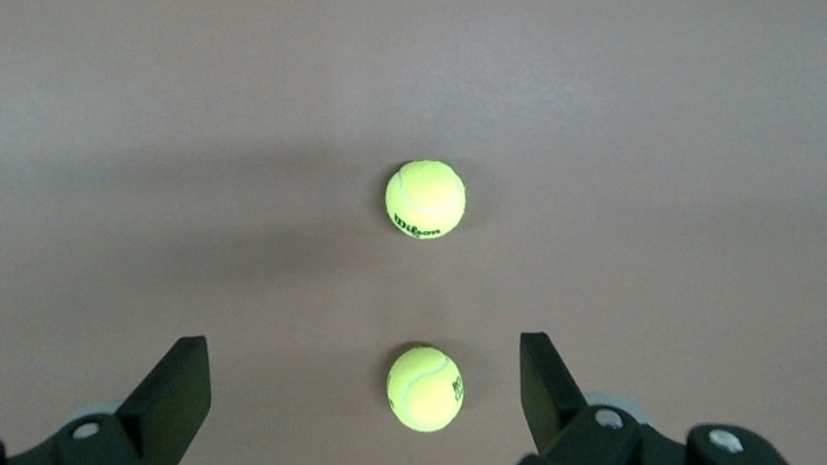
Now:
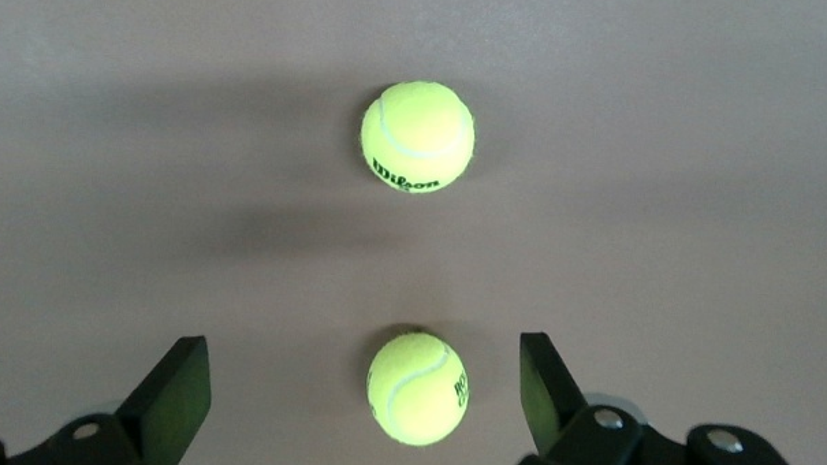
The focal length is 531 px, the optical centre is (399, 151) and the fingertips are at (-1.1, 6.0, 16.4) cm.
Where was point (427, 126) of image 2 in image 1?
[432, 191]
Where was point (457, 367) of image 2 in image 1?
[454, 371]
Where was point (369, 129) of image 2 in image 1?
[392, 193]
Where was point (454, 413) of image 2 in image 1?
[452, 406]
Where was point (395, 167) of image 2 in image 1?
[410, 219]
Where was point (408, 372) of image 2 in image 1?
[418, 372]
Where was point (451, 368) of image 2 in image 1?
[450, 371]
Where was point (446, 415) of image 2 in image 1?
[446, 406]
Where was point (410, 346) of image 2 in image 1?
[420, 354]
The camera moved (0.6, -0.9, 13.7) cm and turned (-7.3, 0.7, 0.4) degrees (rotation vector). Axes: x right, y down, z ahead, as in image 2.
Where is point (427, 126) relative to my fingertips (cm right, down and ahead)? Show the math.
In image 1: (432, 191)
Lens distortion: small
With the camera's turn undone = (432, 191) rotated by (7.3, -0.7, -0.4) degrees = (425, 123)
Shift in y = 123 - 126 = -3 px, too small to triangulate
Depth by eye ≈ 29.8 cm
Right of the camera = (x - centre x) * depth / focal length = (427 - 399) * 29.8 / 531 = 1.6 cm
Down from the camera = (y - centre y) * depth / focal length = (126 - 151) * 29.8 / 531 = -1.4 cm
From the fingertips = (right, down, depth) - fingertips = (1.6, -1.4, 29.8) - (-1.1, 6.0, 16.4) = (2.7, -7.4, 13.4) cm
Would the fingertips close on that exact spot? no
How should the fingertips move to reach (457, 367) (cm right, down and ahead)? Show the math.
In image 1: (454, 371)
Lens distortion: small
With the camera's turn undone = (454, 371) rotated by (7.3, -0.7, -0.4) degrees = (446, 295)
Shift in y = 295 - 367 = -72 px
Pixels from centre = 295 - 151 = 144 px
Depth = (focal length * move down - pixels from centre * move ahead) / shift = (531 * (-0.9) - 144 * 13.7) / (-72) = (-477.9 - 1972.8) / (-72) = -2450.7 / (-72) = 34.0 cm
Right of the camera = (x - centre x) * depth / focal length = (457 - 399) * 34.0 / 531 = 3.7 cm
Down from the camera = (y - centre y) * depth / focal length = (367 - 151) * 34.0 / 531 = 13.8 cm
From the fingertips = (right, down, depth) - fingertips = (3.7, 13.8, 34.0) - (-1.1, 6.0, 16.4) = (4.8, 7.8, 17.6) cm
Would the fingertips close on that exact spot? no
